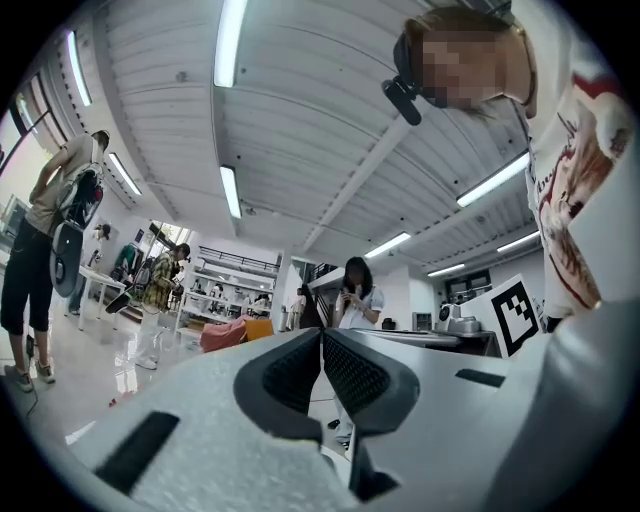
1. Please report the distance between the lens and the point at [283, 190]. [meters]
About 2.44 metres
2. I'm checking: the point at [286, 163] further than 1 metre from the camera? True or false?
True
3. How far back from the lens is the point at [311, 213] in meters?
About 2.96 metres
4. i need the depth for the point at [297, 151]
[meters]
About 1.75 metres
5. how far away is the point at [323, 208] from the camera in this shot
[meters]
About 2.79 metres
6. Tell me the distance from the camera to the point at [287, 130]. [meters]
About 1.48 metres
